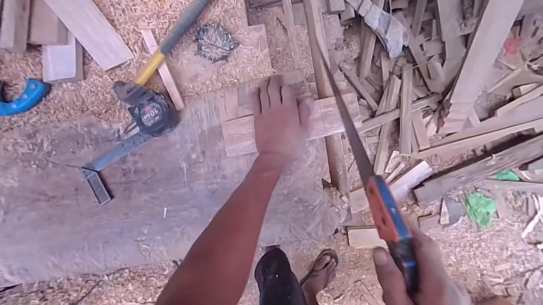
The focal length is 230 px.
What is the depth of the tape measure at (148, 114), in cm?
49.3
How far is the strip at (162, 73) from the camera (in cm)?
50.7
